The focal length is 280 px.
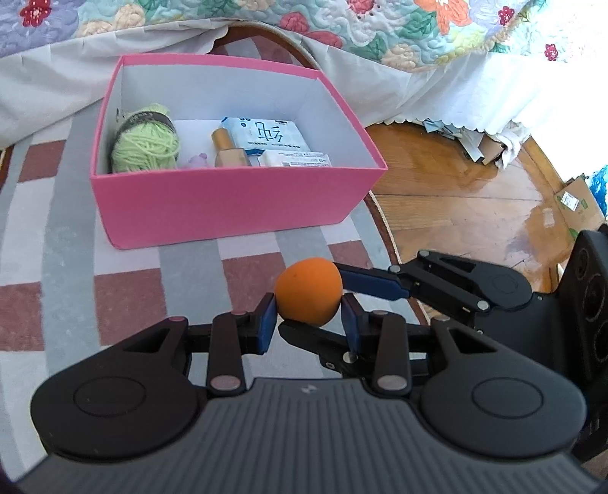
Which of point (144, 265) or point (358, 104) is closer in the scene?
point (144, 265)

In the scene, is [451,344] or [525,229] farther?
[525,229]

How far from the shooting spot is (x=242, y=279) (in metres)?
0.285

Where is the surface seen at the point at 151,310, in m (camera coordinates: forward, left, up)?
(0.229, 0.144, -0.069)

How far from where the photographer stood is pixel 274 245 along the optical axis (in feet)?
1.057

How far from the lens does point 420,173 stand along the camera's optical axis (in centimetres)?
57.1

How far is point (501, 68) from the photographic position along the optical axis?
1.500 feet

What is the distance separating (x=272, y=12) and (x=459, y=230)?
524 millimetres

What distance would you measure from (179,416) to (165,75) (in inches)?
14.65

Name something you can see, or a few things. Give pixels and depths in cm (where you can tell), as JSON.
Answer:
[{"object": "wooden floor", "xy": [456, 198], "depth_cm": 58.8}, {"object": "rug", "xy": [57, 243]}]

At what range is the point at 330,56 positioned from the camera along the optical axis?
15.42 inches

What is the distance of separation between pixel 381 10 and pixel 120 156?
1.290 ft

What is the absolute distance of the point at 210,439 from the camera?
0.042 meters

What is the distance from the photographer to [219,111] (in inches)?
14.82

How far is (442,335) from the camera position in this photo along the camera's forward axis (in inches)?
3.21

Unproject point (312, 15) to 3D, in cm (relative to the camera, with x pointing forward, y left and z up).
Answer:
(32.2, -0.7, 32.1)

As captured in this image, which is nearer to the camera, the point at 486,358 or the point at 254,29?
the point at 486,358

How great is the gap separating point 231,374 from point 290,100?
16.60 inches
